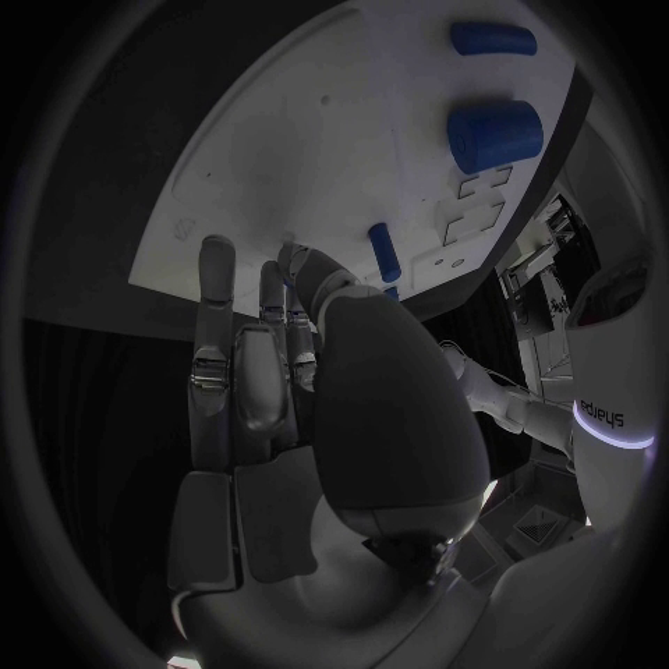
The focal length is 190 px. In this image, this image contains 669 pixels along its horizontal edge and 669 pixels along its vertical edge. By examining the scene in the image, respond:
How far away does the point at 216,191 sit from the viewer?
0.247 ft

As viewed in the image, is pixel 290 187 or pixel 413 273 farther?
pixel 413 273

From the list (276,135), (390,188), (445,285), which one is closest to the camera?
(276,135)

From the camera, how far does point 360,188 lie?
0.103 metres

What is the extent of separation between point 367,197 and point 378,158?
2.5cm

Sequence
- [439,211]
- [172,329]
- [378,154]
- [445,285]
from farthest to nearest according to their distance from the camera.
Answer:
[445,285]
[172,329]
[439,211]
[378,154]

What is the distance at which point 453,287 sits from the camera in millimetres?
396

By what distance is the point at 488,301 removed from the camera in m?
1.086

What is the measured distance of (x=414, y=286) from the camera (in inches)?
12.04

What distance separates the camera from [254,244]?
12.2cm

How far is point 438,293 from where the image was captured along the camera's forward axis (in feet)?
1.332

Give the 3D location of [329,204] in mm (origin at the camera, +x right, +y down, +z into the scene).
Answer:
(0, -66, 109)

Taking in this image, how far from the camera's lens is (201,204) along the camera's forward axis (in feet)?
0.255

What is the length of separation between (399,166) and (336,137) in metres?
0.053

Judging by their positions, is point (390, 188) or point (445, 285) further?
point (445, 285)

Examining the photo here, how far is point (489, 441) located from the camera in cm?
96.8

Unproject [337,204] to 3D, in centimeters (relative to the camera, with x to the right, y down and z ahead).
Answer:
(0.6, -6.6, 11.0)

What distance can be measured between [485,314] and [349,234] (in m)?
1.480

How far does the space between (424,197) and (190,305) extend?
252mm

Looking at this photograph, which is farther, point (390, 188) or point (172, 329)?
point (172, 329)

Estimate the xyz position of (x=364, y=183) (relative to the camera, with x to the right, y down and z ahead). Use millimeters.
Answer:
(21, -73, 100)

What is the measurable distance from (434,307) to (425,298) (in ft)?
0.495

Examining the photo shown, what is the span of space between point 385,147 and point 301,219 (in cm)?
6.3
